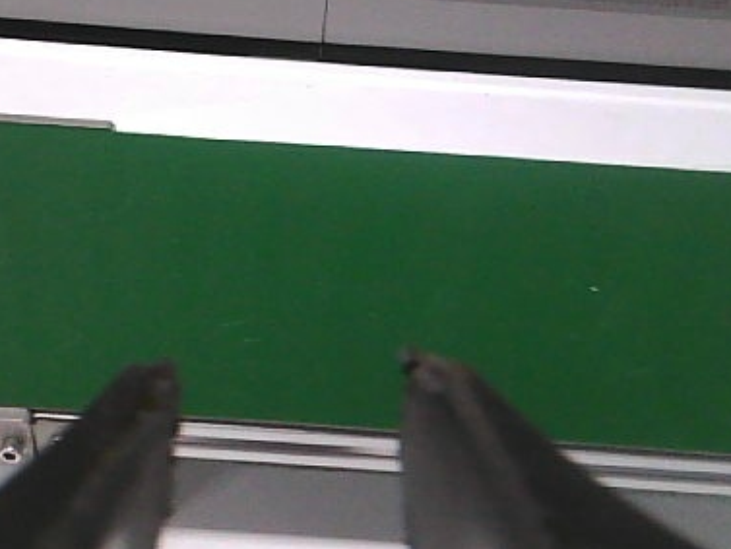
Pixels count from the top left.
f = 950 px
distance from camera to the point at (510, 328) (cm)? Depth: 36.1 cm.
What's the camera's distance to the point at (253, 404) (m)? Approximately 0.324 m.
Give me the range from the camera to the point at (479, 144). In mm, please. That's 545 mm.
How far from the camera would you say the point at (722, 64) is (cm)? Roughly 60.2 cm from the viewpoint.
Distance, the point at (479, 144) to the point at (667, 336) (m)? Straight line: 0.208 m.
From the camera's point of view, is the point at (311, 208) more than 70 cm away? no
